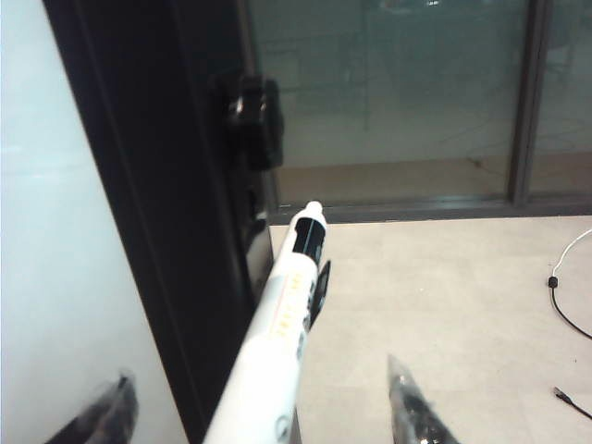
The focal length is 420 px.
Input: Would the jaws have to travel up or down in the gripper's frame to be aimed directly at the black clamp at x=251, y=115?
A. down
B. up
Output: B. up
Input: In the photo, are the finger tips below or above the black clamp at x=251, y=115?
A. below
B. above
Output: A. below
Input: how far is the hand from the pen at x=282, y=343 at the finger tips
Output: 1.0 centimetres
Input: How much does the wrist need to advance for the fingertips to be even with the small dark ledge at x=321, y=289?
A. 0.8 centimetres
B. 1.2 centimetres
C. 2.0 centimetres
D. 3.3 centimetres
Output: D. 3.3 centimetres
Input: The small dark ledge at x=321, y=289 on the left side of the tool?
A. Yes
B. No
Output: B. No
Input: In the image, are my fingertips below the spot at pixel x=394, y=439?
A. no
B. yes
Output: A. no
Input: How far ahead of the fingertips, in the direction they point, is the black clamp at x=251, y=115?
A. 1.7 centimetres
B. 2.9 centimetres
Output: B. 2.9 centimetres
